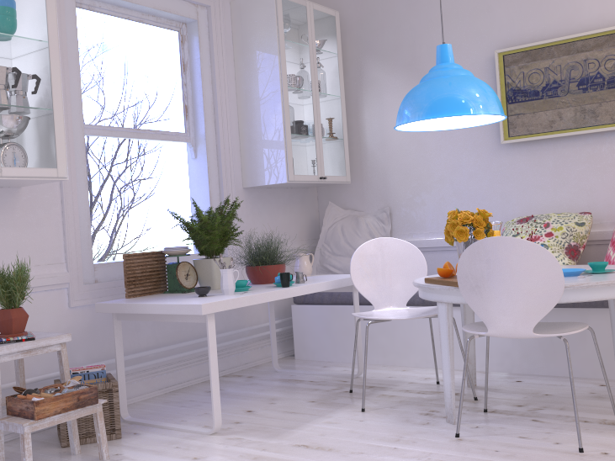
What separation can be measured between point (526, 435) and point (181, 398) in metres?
1.96

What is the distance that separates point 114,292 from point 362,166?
2.33m

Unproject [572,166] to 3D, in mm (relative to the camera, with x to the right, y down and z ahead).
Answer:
(1702, -415, 4899)

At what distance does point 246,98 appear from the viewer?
5172mm

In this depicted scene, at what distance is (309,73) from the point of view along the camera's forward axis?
17.3 ft

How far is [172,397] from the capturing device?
14.1ft

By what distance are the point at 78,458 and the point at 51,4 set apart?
6.87 ft

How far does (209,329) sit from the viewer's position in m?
3.42

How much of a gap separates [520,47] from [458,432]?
9.27 ft

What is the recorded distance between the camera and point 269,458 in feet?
9.98

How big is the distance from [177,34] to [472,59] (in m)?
2.04

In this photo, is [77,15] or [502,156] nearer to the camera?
[77,15]

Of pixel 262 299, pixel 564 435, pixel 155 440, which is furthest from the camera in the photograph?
pixel 262 299

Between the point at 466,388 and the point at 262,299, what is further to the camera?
the point at 466,388

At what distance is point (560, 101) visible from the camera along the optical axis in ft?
15.9

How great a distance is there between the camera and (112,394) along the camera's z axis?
3474 millimetres

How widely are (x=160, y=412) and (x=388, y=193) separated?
253cm

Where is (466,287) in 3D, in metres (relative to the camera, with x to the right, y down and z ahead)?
(0.67, 0.24, 3.18)

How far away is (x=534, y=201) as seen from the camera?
504 centimetres

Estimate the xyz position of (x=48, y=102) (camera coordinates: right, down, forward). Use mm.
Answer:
(-1215, -602, 3437)

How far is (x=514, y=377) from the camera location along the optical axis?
4302 mm

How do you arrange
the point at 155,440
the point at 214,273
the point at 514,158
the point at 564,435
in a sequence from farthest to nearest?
the point at 514,158 > the point at 214,273 > the point at 155,440 > the point at 564,435

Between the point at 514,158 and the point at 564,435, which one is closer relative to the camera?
the point at 564,435
